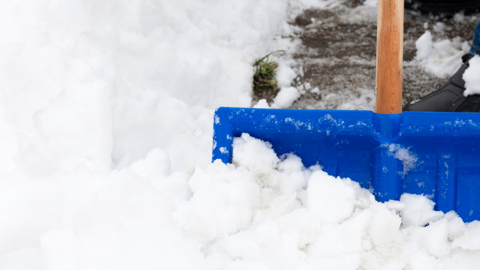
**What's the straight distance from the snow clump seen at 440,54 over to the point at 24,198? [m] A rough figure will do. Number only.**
0.68

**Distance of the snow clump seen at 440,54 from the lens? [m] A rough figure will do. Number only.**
0.87

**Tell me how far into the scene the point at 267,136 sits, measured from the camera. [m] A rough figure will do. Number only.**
0.63

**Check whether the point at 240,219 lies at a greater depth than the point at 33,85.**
Nope

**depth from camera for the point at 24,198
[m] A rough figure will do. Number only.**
0.55

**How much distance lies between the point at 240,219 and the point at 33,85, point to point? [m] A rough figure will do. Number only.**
0.30

